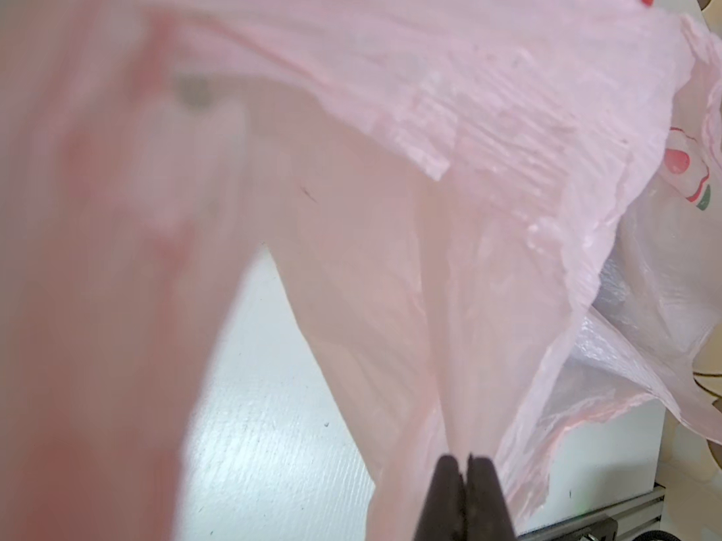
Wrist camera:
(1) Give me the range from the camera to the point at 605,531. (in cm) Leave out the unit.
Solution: 51.3
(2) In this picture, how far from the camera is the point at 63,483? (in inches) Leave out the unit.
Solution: 8.6
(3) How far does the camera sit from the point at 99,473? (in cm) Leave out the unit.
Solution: 22.5
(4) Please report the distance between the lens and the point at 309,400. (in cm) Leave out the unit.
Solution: 27.4
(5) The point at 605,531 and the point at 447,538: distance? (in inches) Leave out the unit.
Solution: 23.2
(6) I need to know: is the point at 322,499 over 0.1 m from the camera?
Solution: Yes.
